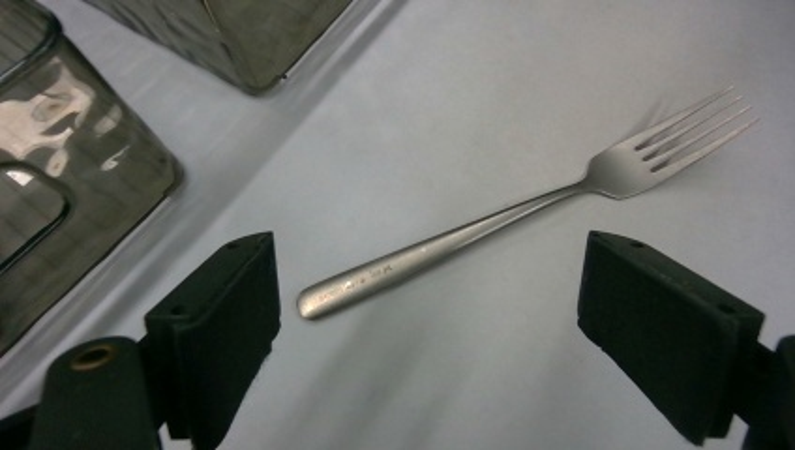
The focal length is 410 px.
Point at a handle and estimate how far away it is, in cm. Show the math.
Location: (357, 284)
Edge pixels: (298, 309), (578, 185)
Size in the image = √((578 - 298)² + (309 - 185)²) = 306 px
Real size ≈ 12.6 cm
Depth = focal length × real size / size in the image = 410 × 12.6 / 306 = 16.9 cm
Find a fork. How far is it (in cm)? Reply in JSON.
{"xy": [647, 158], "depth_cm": 18.0}
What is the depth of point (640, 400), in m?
0.145
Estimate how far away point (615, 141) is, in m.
0.183
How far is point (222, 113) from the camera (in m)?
0.186
